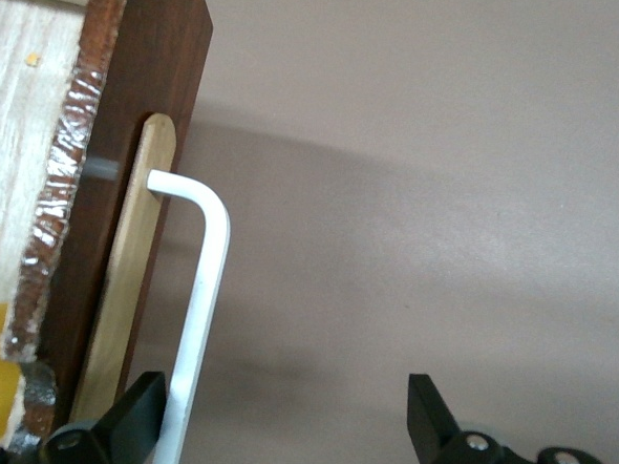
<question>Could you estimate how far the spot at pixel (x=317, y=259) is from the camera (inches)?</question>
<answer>I'd estimate 11.5 inches.</answer>
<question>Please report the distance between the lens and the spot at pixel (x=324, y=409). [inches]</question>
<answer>The depth is 11.0 inches.</answer>
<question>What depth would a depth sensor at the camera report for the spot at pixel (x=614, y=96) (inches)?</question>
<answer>I'd estimate 12.0 inches.</answer>
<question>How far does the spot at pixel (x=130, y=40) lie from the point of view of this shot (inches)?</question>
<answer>The depth is 4.9 inches.</answer>
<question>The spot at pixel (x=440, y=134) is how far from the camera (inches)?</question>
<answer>Estimated at 11.9 inches.</answer>
